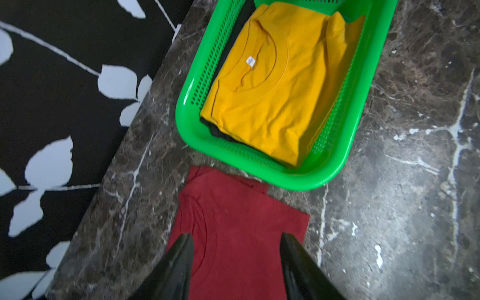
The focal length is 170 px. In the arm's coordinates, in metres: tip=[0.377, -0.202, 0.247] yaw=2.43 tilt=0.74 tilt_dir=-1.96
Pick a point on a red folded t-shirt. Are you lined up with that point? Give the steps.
Red folded t-shirt: at (233, 208)
Spot straight below the gripper: (271, 204)
Gap right in the picture ≈ -0.072 m
Gap up in the picture ≈ -0.009 m
Picture right, in the arm's axes = (cos(yaw), sin(yaw)) = (cos(2.43), sin(2.43)) = (-0.757, 0.653)
Picture up, in the arm's axes = (-sin(yaw), cos(yaw)) = (-0.653, -0.757)
Move = gap right · picture right + gap up · picture up = -0.072 · (-0.757, 0.653) + (-0.009) · (-0.653, -0.757) = (0.060, -0.040) m
Target = tip + move = (0.377, -0.202) + (0.060, -0.040) = (0.437, -0.242) m
Length of the move = √(0.060² + (-0.040)²) = 0.072 m
Lined up (within 0.02 m)? 0.072 ≥ 0.02, so no
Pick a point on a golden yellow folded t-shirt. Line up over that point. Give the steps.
Golden yellow folded t-shirt: at (272, 86)
Spot straight below the gripper: (271, 204)
Gap right in the picture ≈ 0.015 m
Gap up in the picture ≈ 0.191 m
Picture right, in the arm's axes = (cos(yaw), sin(yaw)) = (cos(2.43), sin(2.43)) = (-0.757, 0.653)
Picture up, in the arm's axes = (-sin(yaw), cos(yaw)) = (-0.653, -0.757)
Move = gap right · picture right + gap up · picture up = 0.015 · (-0.757, 0.653) + 0.191 · (-0.653, -0.757) = (-0.136, -0.135) m
Target = tip + move = (0.377, -0.202) + (-0.136, -0.135) = (0.241, -0.337) m
Length of the move = √((-0.136)² + (-0.135)²) = 0.192 m
Lined up to begin with (within 0.02 m)? 0.192 ≥ 0.02, so no
